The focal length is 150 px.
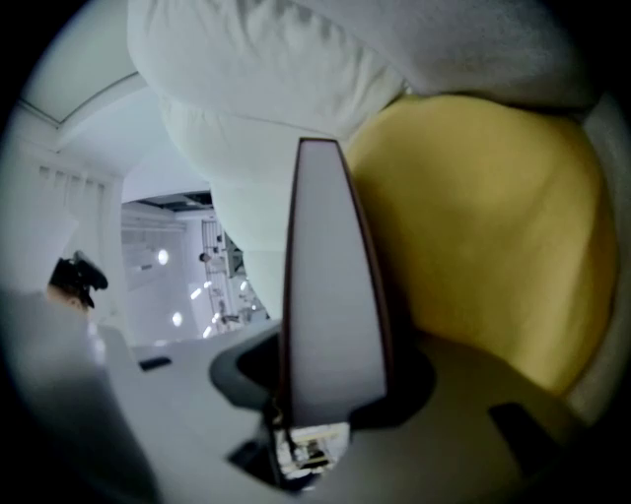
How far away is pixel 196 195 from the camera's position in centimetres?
374.0

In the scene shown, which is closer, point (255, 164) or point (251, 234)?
point (255, 164)

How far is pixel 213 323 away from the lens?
6455 millimetres

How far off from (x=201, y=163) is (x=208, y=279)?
829.9cm

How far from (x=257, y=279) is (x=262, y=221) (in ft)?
0.581

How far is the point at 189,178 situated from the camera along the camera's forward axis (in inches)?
68.45

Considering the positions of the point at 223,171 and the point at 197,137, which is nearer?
the point at 197,137

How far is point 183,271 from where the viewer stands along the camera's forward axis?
5982 mm

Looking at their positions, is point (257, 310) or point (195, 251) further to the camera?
point (195, 251)

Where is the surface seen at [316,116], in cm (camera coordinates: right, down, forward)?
(-0.1, -14.0, 12.8)

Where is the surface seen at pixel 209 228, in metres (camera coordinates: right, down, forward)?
(-5.363, -0.866, 6.323)

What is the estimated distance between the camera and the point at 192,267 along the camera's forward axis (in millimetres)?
6140

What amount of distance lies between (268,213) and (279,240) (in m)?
0.069

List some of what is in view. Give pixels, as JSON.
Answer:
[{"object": "book", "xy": [330, 296]}, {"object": "cushion", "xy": [494, 226]}]

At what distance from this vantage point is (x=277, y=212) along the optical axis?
29.4cm

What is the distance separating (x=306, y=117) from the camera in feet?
0.432

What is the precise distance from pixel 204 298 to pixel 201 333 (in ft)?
6.910

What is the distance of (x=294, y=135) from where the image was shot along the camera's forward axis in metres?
0.162
